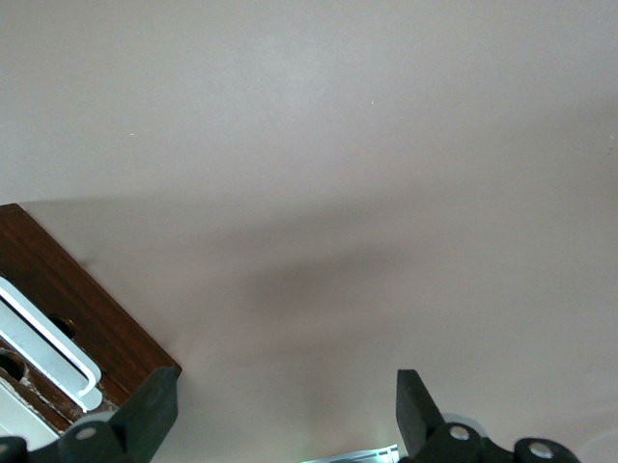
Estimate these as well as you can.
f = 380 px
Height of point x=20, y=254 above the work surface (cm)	7.9
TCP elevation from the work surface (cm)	40.2
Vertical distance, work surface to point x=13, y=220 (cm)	4.2
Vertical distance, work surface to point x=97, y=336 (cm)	9.1
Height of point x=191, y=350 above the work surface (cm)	0.0
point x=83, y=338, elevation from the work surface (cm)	11.2
